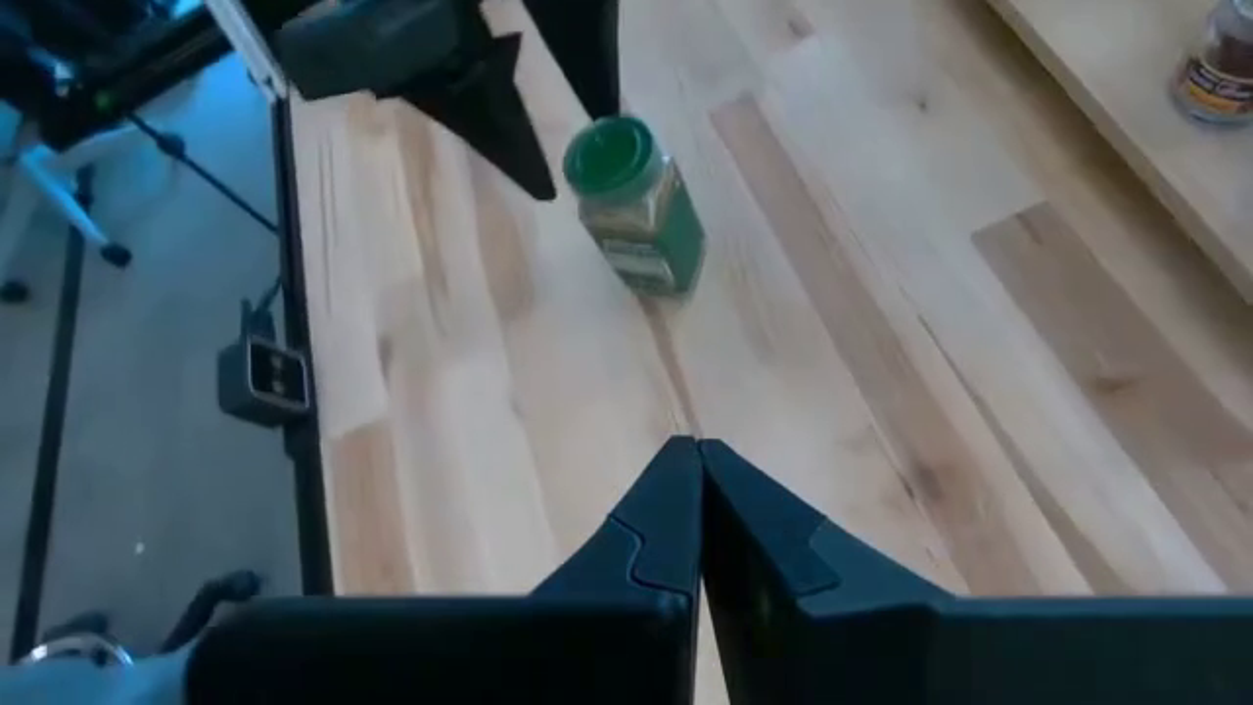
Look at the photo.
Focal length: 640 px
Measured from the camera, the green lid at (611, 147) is 28.7 cm away.
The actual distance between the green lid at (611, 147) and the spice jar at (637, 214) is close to 3.2 cm.
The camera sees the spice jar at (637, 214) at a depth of 29.0 cm.
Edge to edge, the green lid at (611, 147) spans 4.1 cm.
